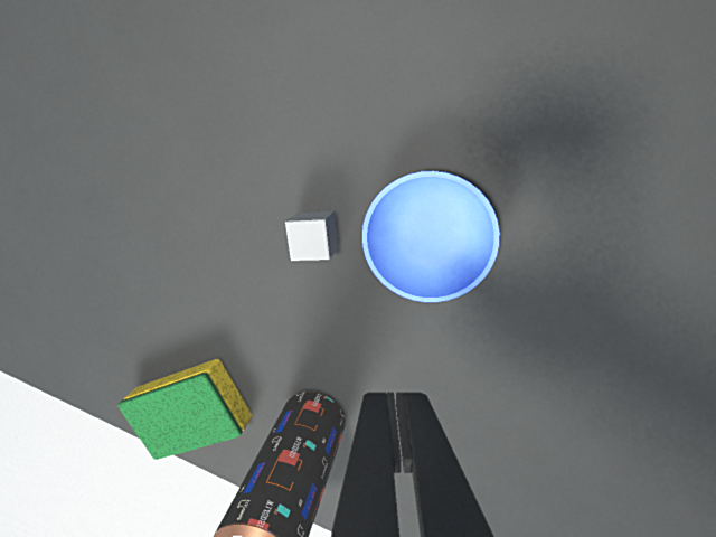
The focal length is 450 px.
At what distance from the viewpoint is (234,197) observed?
1.068 feet

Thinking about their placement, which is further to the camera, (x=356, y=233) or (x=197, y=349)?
(x=197, y=349)

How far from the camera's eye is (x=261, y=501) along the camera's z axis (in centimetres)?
26.3

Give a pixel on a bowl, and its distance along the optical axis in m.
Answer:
(431,236), 0.303 m

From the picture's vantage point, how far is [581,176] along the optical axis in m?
0.277

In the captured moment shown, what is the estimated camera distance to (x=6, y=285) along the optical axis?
39.4 cm

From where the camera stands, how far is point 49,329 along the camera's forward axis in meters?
0.401

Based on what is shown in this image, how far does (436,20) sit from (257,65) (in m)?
0.115

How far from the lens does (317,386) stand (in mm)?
367

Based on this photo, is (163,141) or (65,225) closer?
(163,141)

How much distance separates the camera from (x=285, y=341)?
0.358m

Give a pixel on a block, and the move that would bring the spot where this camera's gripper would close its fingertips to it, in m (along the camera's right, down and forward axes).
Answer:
[312,235], offset (-0.040, -0.058, 0.166)

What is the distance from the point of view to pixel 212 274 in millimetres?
351

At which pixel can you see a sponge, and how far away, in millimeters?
[186, 411], 367 millimeters

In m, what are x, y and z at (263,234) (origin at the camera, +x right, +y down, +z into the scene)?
(-0.069, -0.025, 0.331)

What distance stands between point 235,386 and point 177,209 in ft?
0.507

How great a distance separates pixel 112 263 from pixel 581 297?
0.355 m

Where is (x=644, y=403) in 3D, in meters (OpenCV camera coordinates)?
(0.203, 0.095, 0.318)

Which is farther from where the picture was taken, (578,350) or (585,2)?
(578,350)

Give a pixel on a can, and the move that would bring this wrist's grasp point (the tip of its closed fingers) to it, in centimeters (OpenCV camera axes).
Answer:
(288, 472), offset (-5.5, 9.3, 15.7)

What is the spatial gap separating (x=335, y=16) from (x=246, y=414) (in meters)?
0.307
